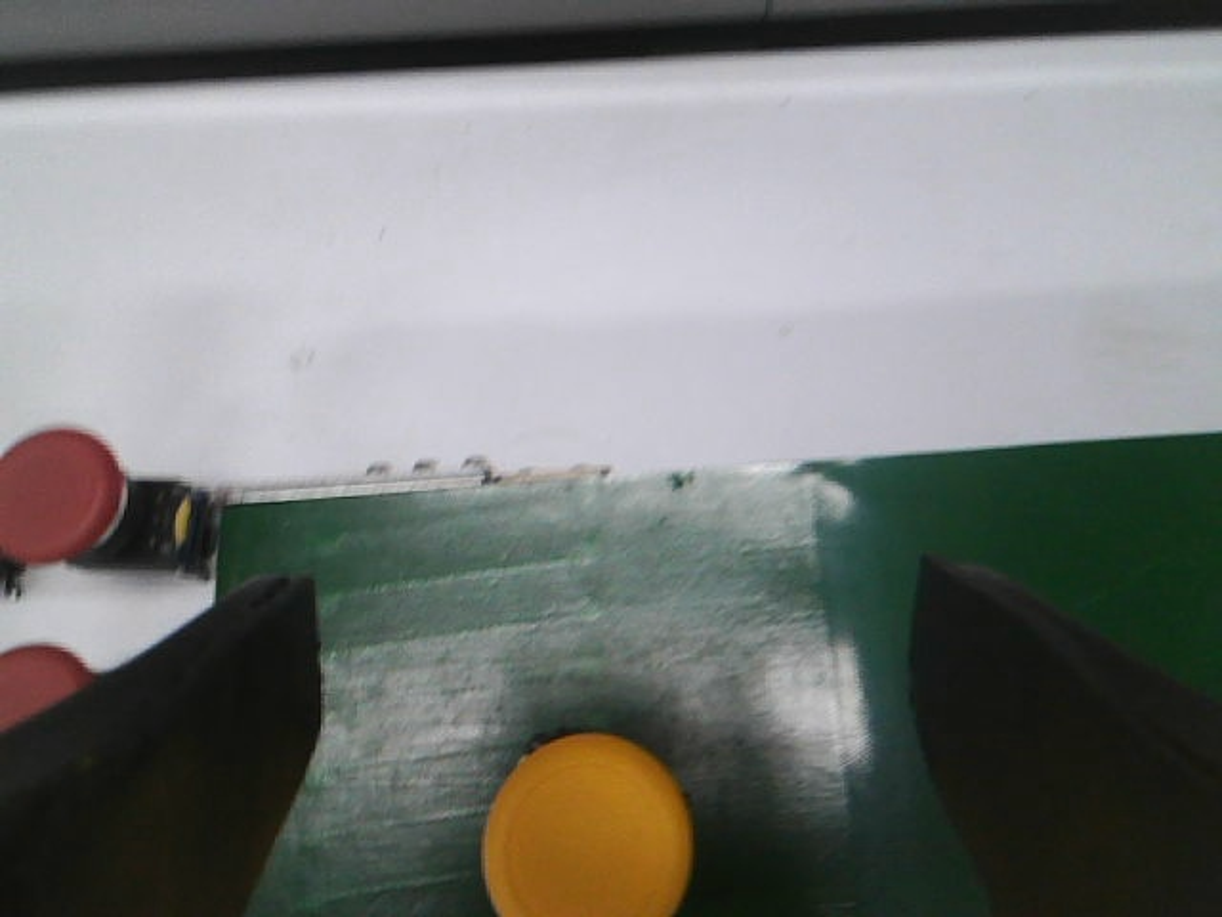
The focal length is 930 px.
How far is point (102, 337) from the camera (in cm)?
34.9
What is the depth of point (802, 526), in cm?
25.6
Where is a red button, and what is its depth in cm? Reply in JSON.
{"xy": [62, 478], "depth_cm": 25.8}
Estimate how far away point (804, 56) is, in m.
0.378
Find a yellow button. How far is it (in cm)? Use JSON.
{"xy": [600, 803], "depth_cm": 17.7}
